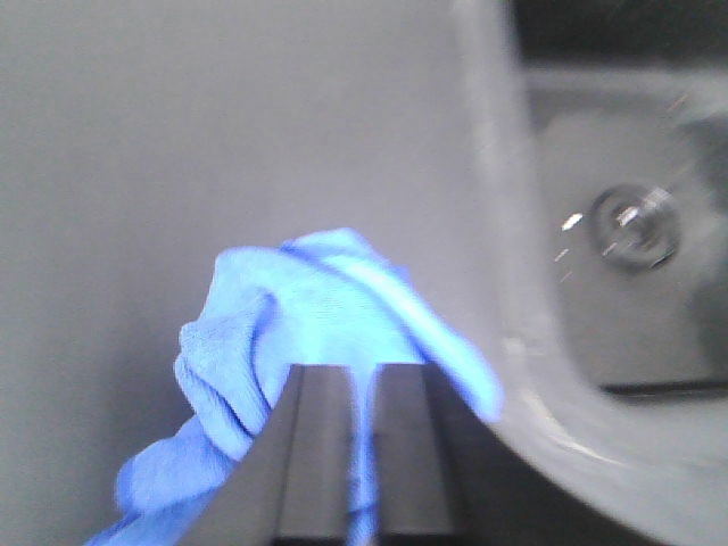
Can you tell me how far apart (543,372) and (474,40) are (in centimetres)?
16.7

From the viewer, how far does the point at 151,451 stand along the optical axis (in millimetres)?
223

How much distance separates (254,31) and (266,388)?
17.9 cm

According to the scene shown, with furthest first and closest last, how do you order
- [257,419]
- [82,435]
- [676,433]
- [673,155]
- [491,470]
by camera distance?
1. [673,155]
2. [676,433]
3. [82,435]
4. [257,419]
5. [491,470]

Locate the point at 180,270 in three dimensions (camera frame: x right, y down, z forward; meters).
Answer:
(-0.074, 0.006, 0.227)

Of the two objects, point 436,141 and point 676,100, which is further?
point 676,100

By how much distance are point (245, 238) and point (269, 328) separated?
0.065 metres

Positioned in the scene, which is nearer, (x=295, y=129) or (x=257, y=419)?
(x=257, y=419)

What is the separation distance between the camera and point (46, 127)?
9.51 inches

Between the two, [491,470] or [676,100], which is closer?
[491,470]

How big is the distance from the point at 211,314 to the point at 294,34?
151 mm

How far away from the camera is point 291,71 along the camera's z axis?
26.7 cm

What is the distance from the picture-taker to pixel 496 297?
24.0 centimetres

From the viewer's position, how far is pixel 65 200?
0.760ft

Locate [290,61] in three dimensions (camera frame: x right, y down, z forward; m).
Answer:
(-0.034, -0.092, 0.268)

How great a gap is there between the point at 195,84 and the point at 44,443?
0.522 ft

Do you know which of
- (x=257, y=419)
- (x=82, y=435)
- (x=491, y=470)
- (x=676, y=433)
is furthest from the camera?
(x=676, y=433)

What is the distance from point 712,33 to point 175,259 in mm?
675

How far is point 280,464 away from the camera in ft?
0.271

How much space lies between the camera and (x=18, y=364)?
0.684ft

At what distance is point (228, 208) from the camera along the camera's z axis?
0.783 feet

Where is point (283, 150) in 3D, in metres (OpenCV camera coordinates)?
(-0.035, -0.047, 0.251)

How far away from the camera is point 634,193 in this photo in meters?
0.655
